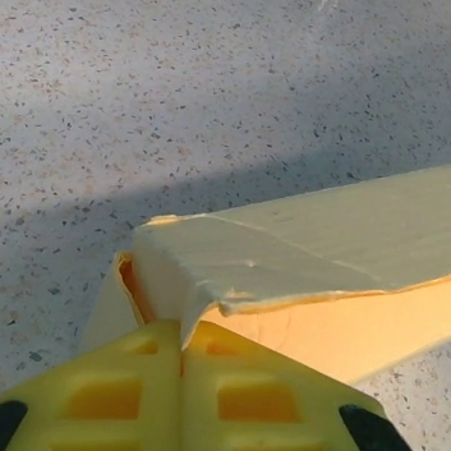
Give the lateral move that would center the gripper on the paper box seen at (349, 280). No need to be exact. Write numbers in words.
Thirty-three millimetres to the right.
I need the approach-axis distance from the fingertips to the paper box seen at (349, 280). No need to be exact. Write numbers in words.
Twelve millimetres.
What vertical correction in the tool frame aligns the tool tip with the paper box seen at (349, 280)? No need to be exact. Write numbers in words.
Eight millimetres up.
